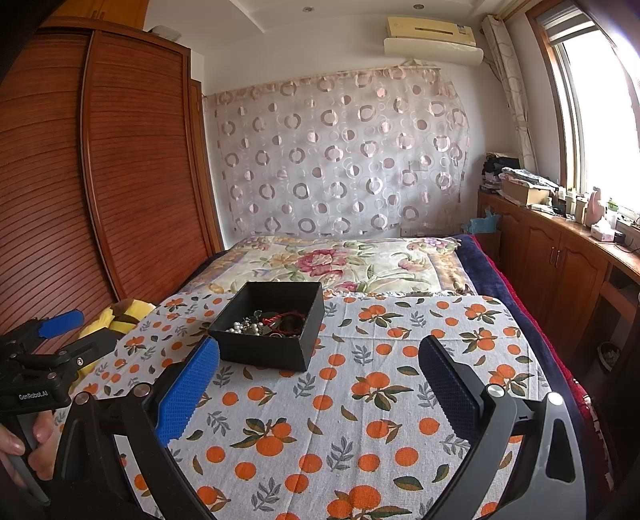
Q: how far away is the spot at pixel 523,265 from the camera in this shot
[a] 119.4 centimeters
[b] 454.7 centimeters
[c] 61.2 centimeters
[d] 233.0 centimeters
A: [a] 119.4 centimeters
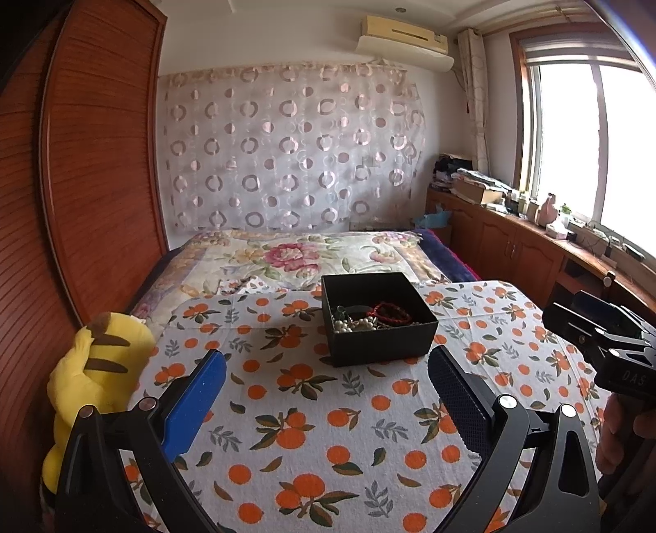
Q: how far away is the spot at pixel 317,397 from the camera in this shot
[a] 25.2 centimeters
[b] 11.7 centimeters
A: [a] 25.2 centimeters
